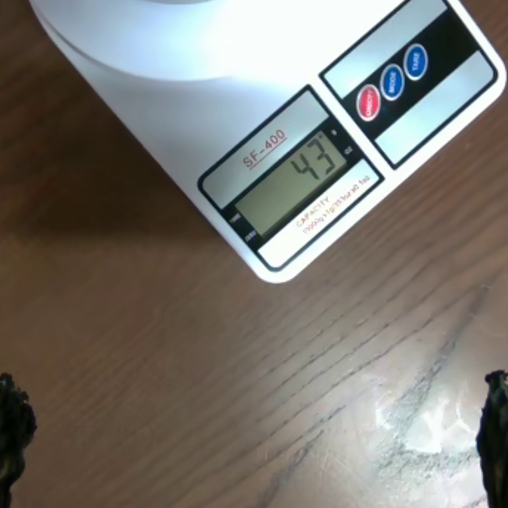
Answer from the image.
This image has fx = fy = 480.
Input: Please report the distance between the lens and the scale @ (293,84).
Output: 213mm.
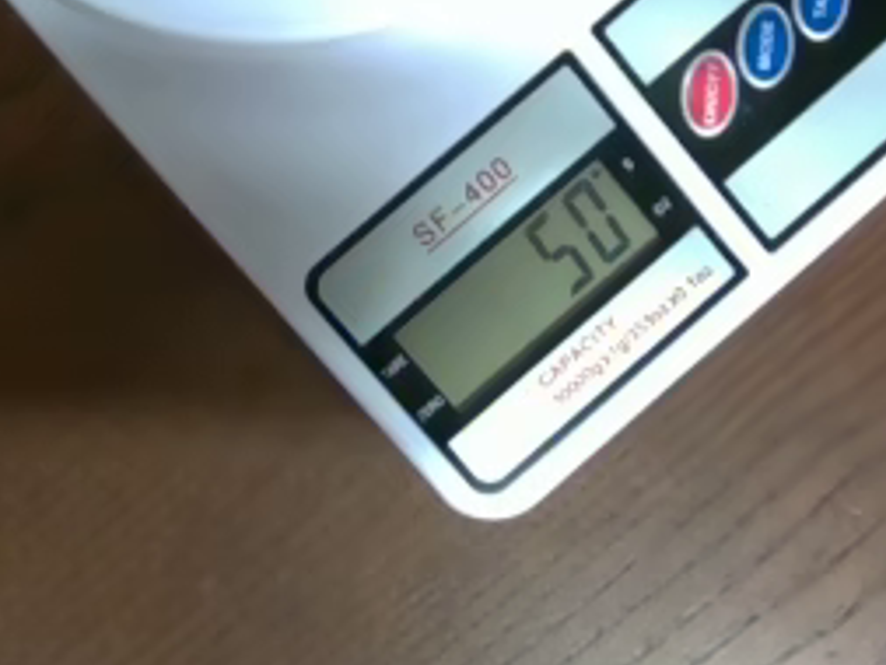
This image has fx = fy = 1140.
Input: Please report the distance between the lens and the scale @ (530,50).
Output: 214mm.
